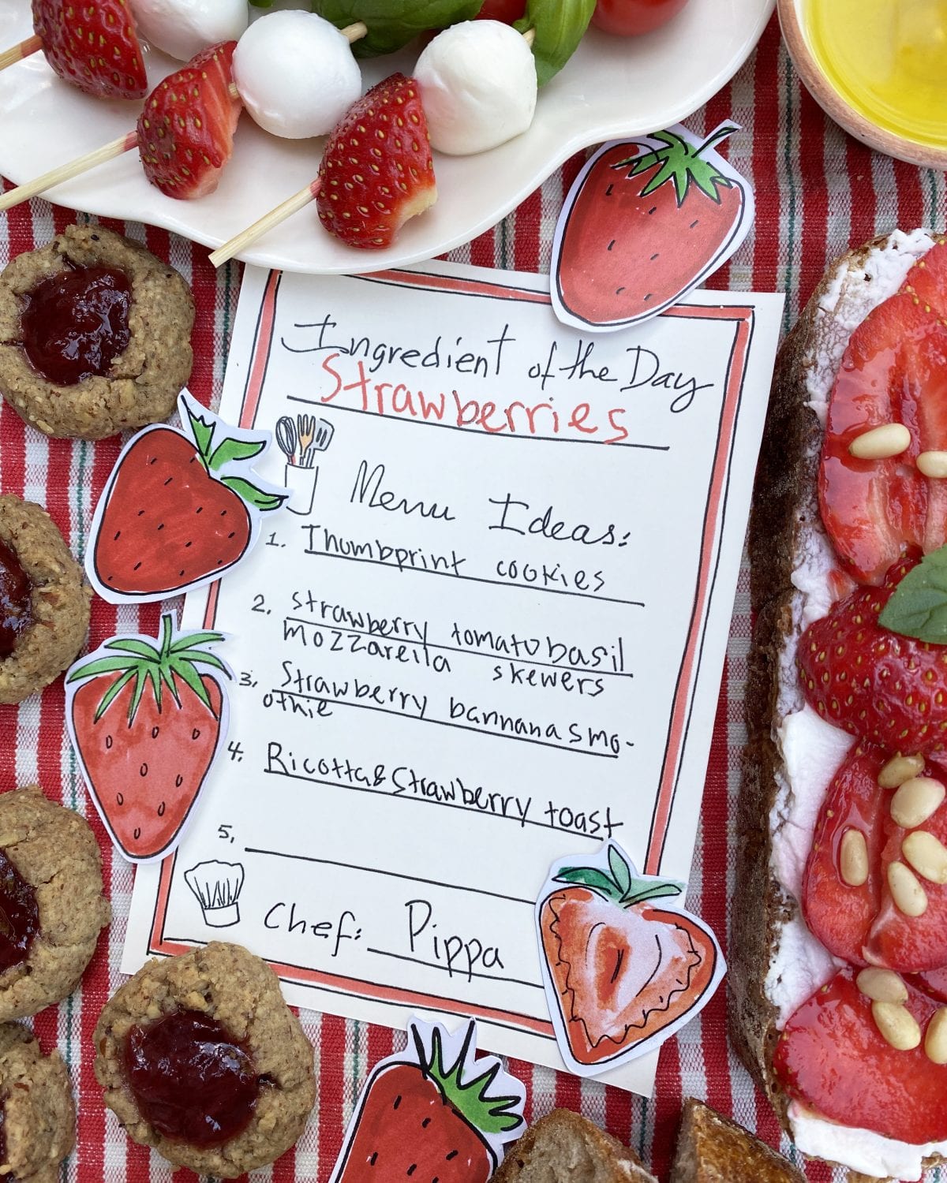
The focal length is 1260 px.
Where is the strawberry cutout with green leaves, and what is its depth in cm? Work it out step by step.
Position in the image: (147, 733)
Edges: (135, 860), (166, 614)
Span in pixels = √((166 − 135)² + (860 − 614)²) = 248 px
True span ≈ 5.6 cm
Distance from the camera = focal length × true span ÷ span in pixels = 1260 × 5.6 ÷ 248 = 28.5 cm
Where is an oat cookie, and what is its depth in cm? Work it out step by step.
Position in the image: (206, 1060)
Edges: (149, 963), (267, 1162)
Span in pixels = √((267 − 149)² + (1162 − 963)²) = 231 px
True span ≈ 5.0 cm
Distance from the camera = focal length × true span ÷ span in pixels = 1260 × 5.0 ÷ 231 = 27.3 cm
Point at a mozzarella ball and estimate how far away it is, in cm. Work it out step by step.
Position in the image: (476, 87)
Edges: (461, 155), (492, 20)
Span in pixels = √((492 − 461)² + (155 − 20)²) = 139 px
True span ≈ 2.7 cm
Distance from the camera = focal length × true span ÷ span in pixels = 1260 × 2.7 ÷ 139 = 24.5 cm
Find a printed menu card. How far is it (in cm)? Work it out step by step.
Position in the image: (459, 629)
Edges: (347, 1014), (542, 281)
Span in pixels = √((542 − 347)² + (1014 − 281)²) = 758 px
True span ≈ 17.1 cm
Distance from the camera = focal length × true span ÷ span in pixels = 1260 × 17.1 ÷ 758 = 28.4 cm
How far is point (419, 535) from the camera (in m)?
0.28
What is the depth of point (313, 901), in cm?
28.5
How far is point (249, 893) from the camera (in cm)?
28.6
